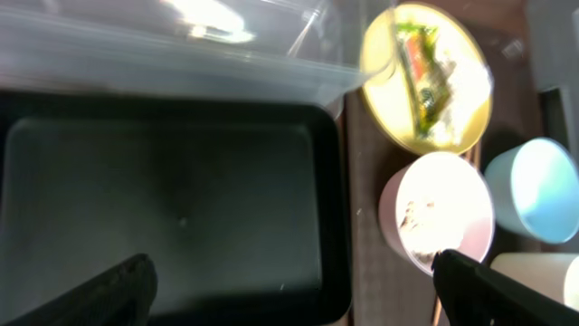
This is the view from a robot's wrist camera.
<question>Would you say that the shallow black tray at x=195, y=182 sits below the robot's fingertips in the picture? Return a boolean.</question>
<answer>False.</answer>
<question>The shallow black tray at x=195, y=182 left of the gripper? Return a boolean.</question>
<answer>true</answer>
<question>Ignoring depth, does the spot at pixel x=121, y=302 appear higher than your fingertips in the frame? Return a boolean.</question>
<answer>False.</answer>
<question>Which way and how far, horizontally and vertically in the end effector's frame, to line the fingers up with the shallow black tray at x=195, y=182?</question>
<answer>Shift 0.083 meters left and 0.055 meters down.</answer>
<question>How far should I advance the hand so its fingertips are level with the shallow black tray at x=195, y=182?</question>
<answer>Around 0.151 meters forward.</answer>
